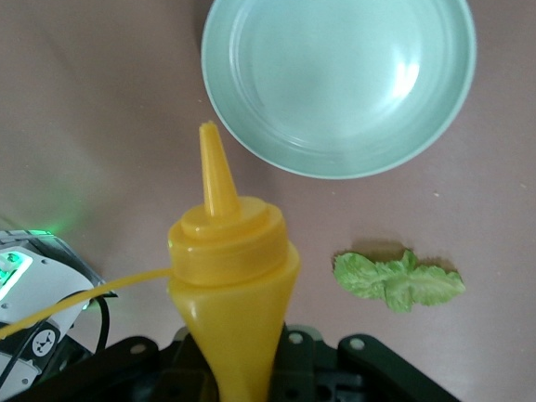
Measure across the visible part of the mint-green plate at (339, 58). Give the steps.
Physical size ≈ 19.8 cm
Edges: (202, 67), (474, 67)
Apparent size = 474 - 202 = 272 px
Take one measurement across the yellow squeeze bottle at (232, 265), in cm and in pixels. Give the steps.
Physical size ≈ 3.9 cm
Edges: (170, 250), (295, 281)
Apparent size = √((295 - 170)² + (281 - 250)²) = 129 px
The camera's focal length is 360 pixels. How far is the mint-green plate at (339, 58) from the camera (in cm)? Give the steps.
Distance = focal length · physical size / apparent size = 360 · 19.8 / 272 = 26.2 cm
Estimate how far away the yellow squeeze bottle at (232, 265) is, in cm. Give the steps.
Distance = focal length · physical size / apparent size = 360 · 3.9 / 129 = 10.9 cm
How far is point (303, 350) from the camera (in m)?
0.110
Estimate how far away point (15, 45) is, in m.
0.324
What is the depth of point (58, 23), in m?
0.302
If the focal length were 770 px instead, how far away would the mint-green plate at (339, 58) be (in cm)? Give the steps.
Distance = focal length · physical size / apparent size = 770 · 19.8 / 272 = 56.1 cm
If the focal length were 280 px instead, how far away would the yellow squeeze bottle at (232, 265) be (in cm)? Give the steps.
Distance = focal length · physical size / apparent size = 280 · 3.9 / 129 = 8.5 cm
